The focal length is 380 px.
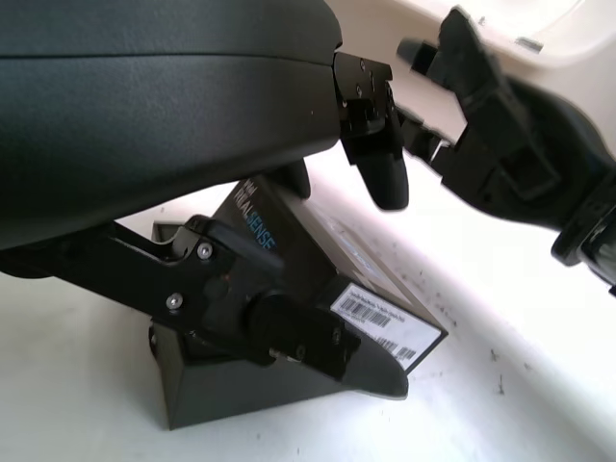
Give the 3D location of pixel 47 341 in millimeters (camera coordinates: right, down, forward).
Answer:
(-107, 47, 154)

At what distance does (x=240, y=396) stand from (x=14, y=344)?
9.3 centimetres

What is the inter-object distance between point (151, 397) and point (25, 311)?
69mm

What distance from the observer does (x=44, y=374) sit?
143 mm

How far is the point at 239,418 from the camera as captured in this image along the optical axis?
0.15m

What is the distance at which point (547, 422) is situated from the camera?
20.6 cm

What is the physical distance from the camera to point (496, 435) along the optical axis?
0.19m

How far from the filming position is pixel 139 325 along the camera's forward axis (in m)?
0.17

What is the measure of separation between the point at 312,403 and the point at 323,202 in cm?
21.3

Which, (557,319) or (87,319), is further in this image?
(557,319)

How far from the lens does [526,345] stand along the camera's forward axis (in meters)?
0.26

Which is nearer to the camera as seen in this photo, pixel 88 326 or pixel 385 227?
pixel 88 326

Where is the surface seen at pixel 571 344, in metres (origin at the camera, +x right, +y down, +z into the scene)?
(0.201, 0.089, 0.285)

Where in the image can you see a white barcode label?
[376, 315]

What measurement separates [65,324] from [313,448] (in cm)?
11.8

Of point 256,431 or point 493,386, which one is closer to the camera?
point 256,431

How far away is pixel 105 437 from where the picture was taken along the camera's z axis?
0.13 metres

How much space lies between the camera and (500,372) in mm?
228
